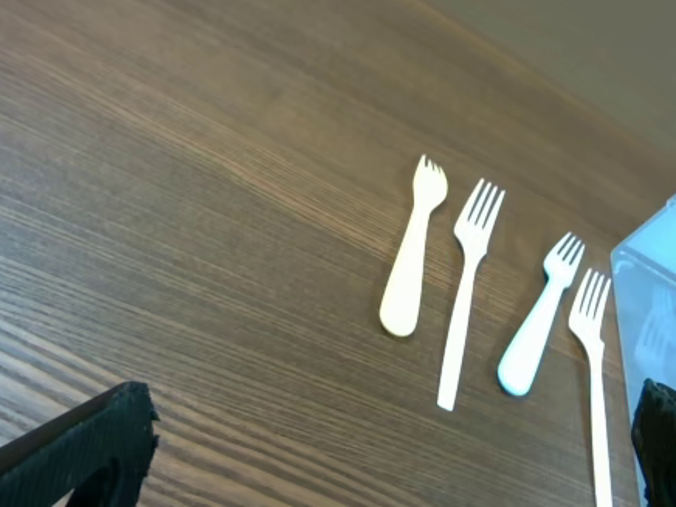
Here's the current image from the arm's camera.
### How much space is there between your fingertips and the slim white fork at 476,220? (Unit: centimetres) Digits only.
28

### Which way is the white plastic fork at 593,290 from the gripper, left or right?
right

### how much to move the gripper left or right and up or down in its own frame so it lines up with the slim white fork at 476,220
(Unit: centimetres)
6 right / 8 down

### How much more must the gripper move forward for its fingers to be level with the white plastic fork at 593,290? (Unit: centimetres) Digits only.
25

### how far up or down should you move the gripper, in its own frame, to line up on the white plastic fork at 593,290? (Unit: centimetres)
14 down

